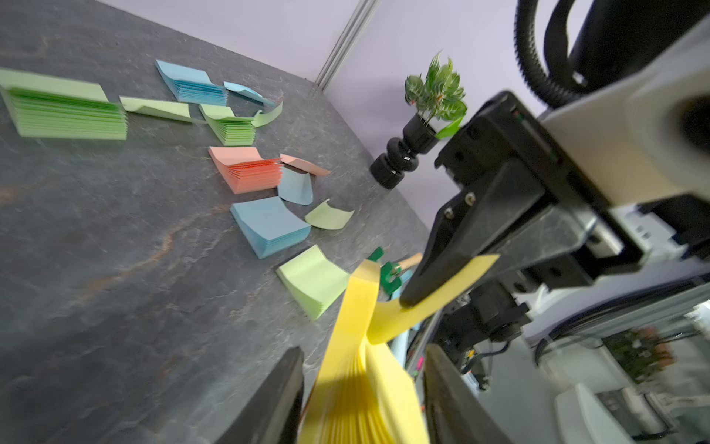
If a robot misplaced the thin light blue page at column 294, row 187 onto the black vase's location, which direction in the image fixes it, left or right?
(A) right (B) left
B
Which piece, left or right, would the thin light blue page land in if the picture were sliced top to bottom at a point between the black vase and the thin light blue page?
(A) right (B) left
B
